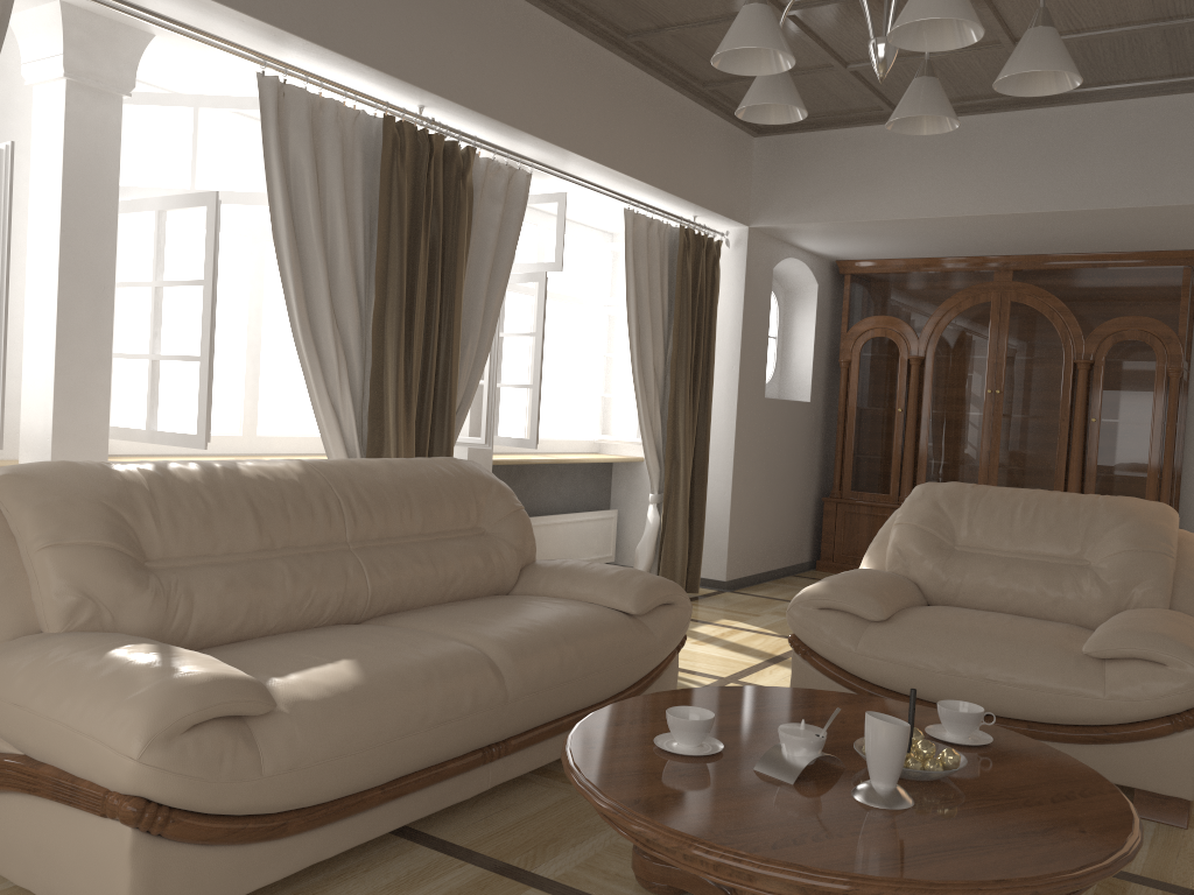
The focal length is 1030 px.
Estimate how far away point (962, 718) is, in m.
2.361
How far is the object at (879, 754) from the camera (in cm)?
198.6
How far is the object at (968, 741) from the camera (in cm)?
240.2
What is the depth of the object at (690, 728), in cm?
222.3
